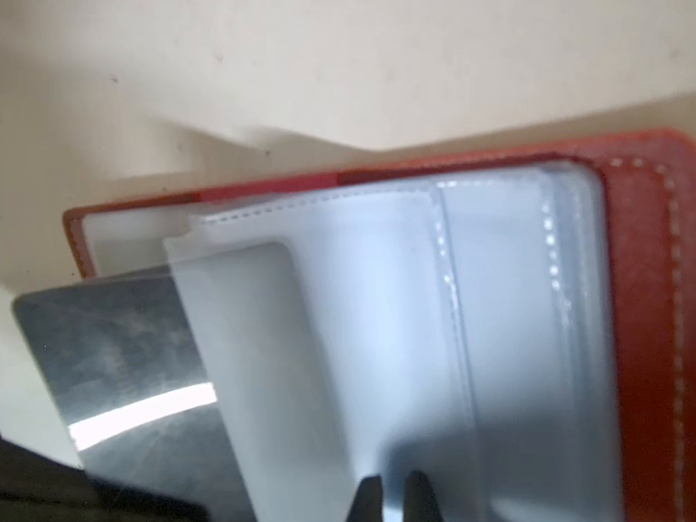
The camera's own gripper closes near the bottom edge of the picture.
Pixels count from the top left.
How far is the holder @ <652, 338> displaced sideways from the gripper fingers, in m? 0.039m right to line up with the holder @ <652, 338>.
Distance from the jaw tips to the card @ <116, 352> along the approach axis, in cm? About 1.9cm.
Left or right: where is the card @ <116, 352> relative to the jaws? The answer is left.
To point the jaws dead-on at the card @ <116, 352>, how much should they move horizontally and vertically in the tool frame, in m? The in-plane displacement from the gripper axis to the card @ <116, 352> amounts to 0.061m left and 0.021m up.
